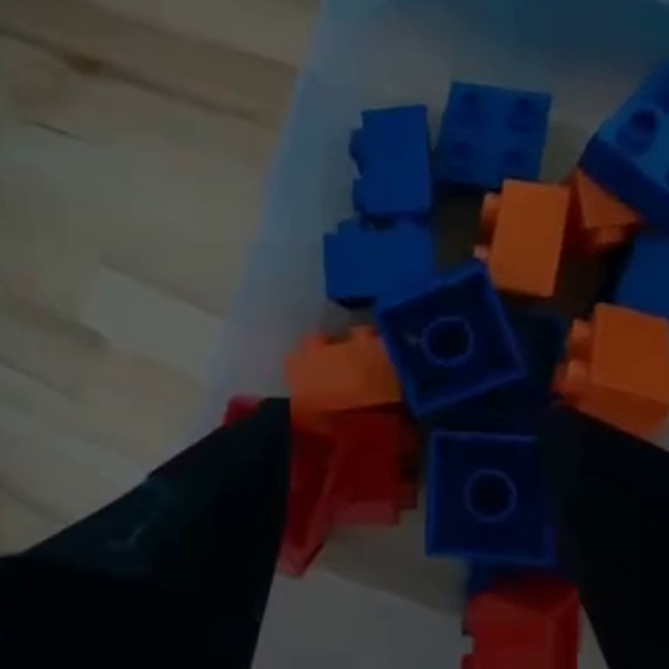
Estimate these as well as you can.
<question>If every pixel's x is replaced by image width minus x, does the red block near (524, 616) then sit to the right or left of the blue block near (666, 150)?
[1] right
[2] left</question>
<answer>[1] right</answer>
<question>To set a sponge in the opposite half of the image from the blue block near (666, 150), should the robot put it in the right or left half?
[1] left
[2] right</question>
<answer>[1] left</answer>
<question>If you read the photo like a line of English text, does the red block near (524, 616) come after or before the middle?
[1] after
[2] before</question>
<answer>[1] after</answer>
